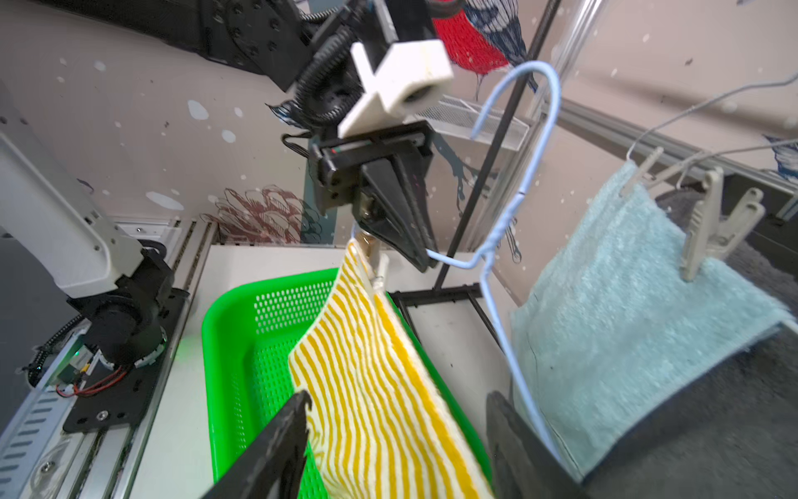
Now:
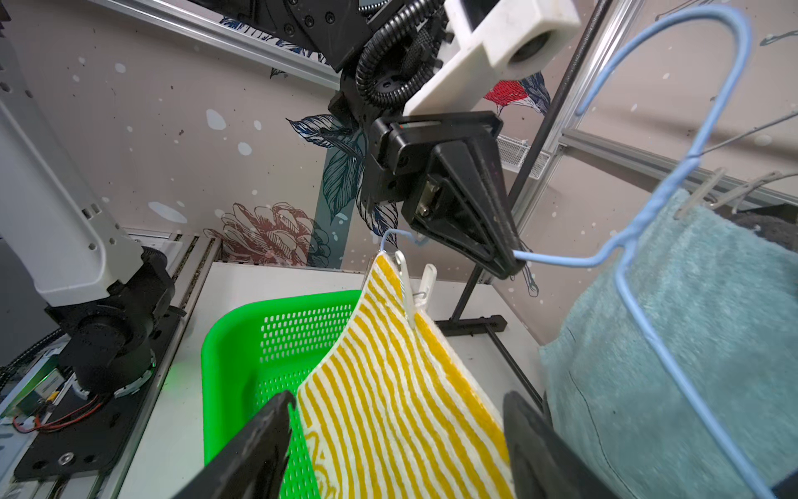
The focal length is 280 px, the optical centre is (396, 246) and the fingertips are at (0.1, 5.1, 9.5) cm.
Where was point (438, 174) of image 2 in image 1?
[368, 187]
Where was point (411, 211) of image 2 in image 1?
[356, 214]
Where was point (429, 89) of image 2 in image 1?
[350, 120]
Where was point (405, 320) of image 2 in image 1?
[369, 299]
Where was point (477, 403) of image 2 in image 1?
[411, 366]
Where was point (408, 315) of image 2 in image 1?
[369, 295]
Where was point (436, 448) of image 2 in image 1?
[387, 400]
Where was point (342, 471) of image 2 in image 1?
[325, 420]
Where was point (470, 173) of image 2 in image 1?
[393, 187]
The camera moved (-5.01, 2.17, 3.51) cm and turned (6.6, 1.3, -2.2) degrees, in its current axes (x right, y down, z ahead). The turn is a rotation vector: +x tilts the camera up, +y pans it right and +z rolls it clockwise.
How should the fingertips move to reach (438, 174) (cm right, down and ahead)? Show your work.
In image 1: (368, 187)
Lens distortion: small
With the camera's turn undone = (368, 187) rotated by (-6.6, -1.3, 2.2) degrees = (364, 219)
Shift in x = 364 - 438 = -74 px
Pixels from centre = 364 - 396 = -32 px
Depth = (focal length * move right - pixels from centre * move ahead) / shift = (280 * (-5.01) - (-32) * 3.51) / (-74) = (-1402.8 - (-112.32)) / (-74) = -1290.48 / (-74) = 17.4 cm
Right of the camera ~ 2.6 cm
Down from the camera ~ -4.2 cm
From the fingertips = (right, down, depth) - fingertips = (2.6, -4.2, 17.4) - (0.1, 5.1, 9.5) = (2.5, -9.3, 7.9) cm
Is that point where the fingertips would close? no
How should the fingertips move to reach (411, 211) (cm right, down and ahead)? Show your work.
In image 1: (356, 214)
Lens distortion: small
With the camera's turn undone = (356, 214) rotated by (-6.6, -1.3, 2.2) degrees = (350, 245)
Shift in x = 350 - 411 = -61 px
Pixels from centre = 350 - 396 = -46 px
Depth = (focal length * move right - pixels from centre * move ahead) / shift = (280 * (-5.01) - (-46) * 3.51) / (-61) = (-1402.8 - (-161.46)) / (-61) = -1241.34 / (-61) = 20.3 cm
Right of the camera ~ 1.1 cm
Down from the camera ~ -2.3 cm
From the fingertips = (right, down, depth) - fingertips = (1.1, -2.3, 20.3) - (0.1, 5.1, 9.5) = (1.0, -7.4, 10.8) cm
Is that point where the fingertips would close? no
